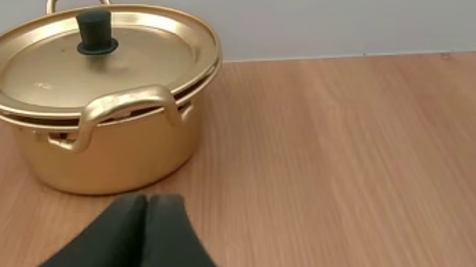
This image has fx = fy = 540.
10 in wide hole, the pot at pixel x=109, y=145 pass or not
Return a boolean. true
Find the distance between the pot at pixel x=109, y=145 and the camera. It's roughly 12.5 in from the lens.
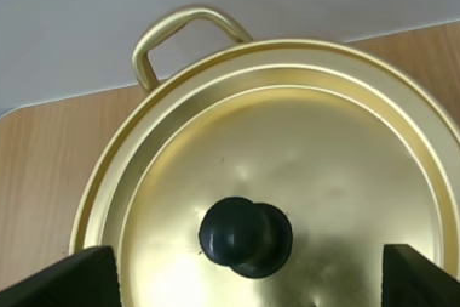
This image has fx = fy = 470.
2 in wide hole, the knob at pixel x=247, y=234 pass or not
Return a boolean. true
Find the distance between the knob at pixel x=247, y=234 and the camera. It's roughly 6.0 in from the lens.
